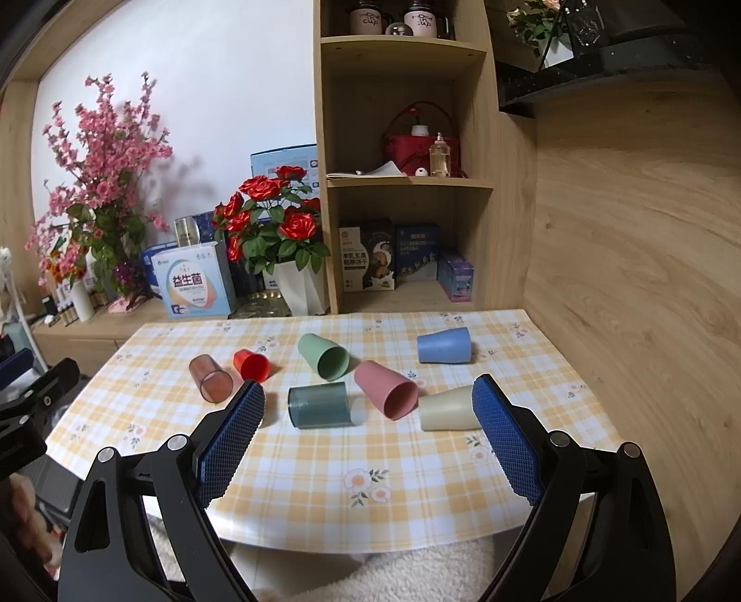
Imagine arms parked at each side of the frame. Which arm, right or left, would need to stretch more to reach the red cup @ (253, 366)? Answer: right
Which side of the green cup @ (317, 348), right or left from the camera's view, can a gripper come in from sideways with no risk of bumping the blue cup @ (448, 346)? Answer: left
